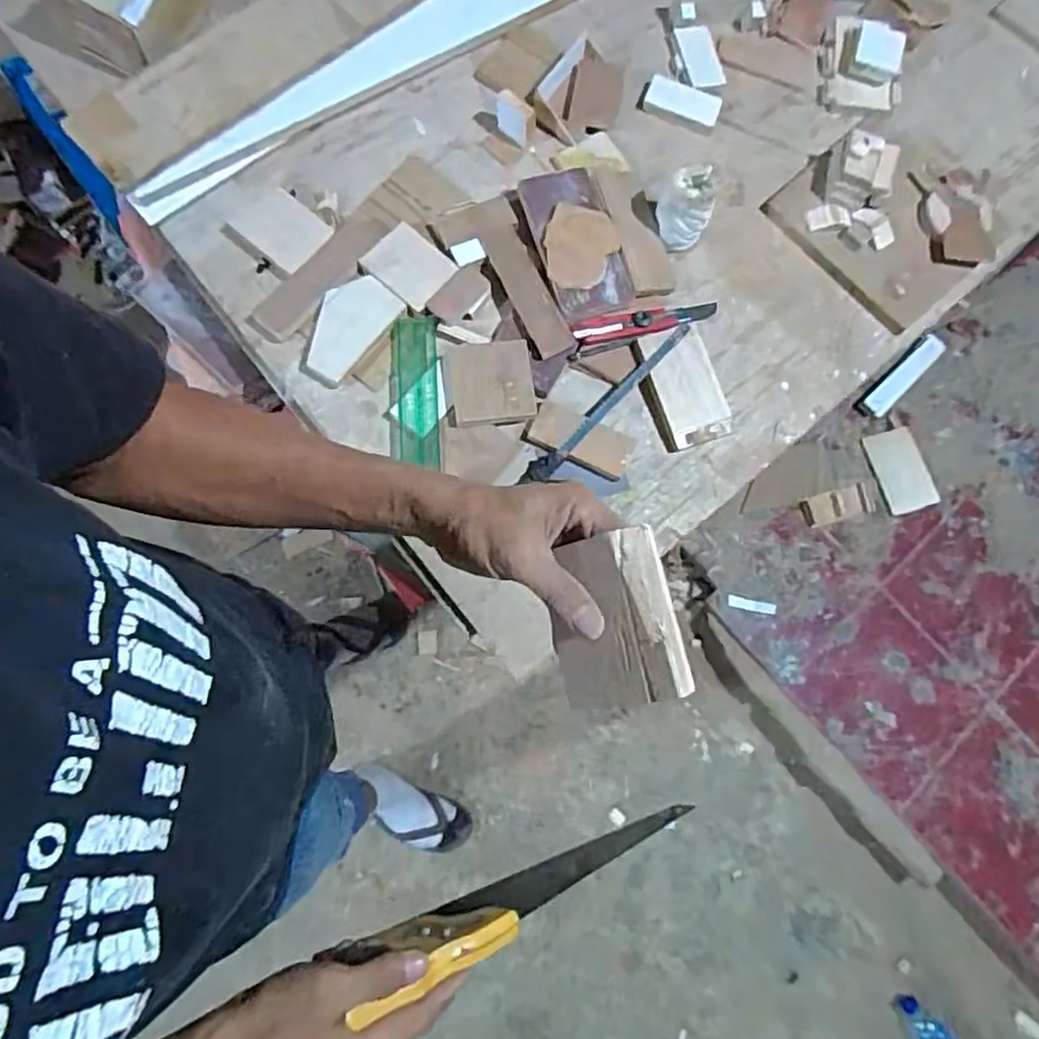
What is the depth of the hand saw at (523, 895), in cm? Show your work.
Endpoints: (324, 960), (691, 807)
True span ~ 34.4 cm
Apparent span = sqrt((691 - 324)**2 + (960 - 807)**2) = 398 px
Focal length ~ 660 px
Distance from the camera = focal length * true span / apparent span = 660 * 34.4 / 398 = 57.0 cm
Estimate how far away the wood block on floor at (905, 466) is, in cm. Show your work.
Endpoints: (879, 431), (915, 514)
True span ~ 19.6 cm
Apparent span = sqrt((915 - 879)**2 + (514 - 431)**2) = 90 px
Distance from the camera = focal length * true span / apparent span = 660 * 19.6 / 90 = 143.7 cm
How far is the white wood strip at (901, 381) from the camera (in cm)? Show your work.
Endpoints: (942, 338), (864, 416)
True span ~ 24.8 cm
Apparent span = sqrt((942 - 864)**2 + (416 - 338)**2) = 110 px
Distance from the camera = focal length * true span / apparent span = 660 * 24.8 / 110 = 148.8 cm
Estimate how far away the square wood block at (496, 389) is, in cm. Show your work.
Endpoints: (445, 384), (534, 384)
True span ~ 10.3 cm
Apparent span = 534 - 445 = 89 px
Distance from the camera = focal length * true span / apparent span = 660 * 10.3 / 89 = 76.4 cm
